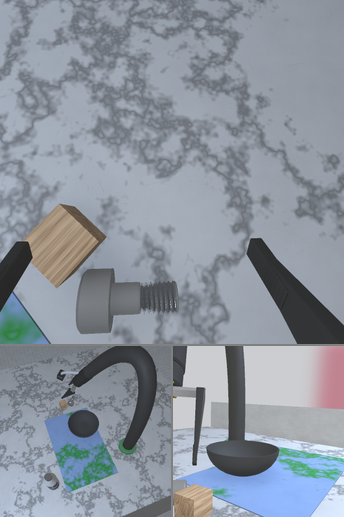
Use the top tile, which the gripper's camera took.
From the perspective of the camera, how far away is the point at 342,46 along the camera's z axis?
24.8 centimetres

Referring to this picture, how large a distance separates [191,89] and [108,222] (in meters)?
0.14

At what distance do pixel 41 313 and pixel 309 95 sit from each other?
30.4 centimetres

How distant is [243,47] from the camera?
230 millimetres

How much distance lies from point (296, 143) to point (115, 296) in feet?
0.66

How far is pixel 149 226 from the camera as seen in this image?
177 mm

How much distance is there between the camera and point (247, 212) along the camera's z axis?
0.633 feet

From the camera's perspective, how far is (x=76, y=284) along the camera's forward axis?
15.9 cm

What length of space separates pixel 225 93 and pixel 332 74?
0.12 meters

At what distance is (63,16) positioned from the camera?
0.677ft

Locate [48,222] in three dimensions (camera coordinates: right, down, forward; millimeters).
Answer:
(-80, 32, 132)

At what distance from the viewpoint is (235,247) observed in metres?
0.18

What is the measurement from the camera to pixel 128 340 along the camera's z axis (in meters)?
0.16

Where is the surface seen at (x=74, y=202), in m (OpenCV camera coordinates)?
(-0.082, 0.025, 0.171)

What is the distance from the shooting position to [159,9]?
225 mm

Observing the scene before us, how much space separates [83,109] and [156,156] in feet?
0.26

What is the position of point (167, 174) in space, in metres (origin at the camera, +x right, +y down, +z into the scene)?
(-0.005, 0.002, 0.189)
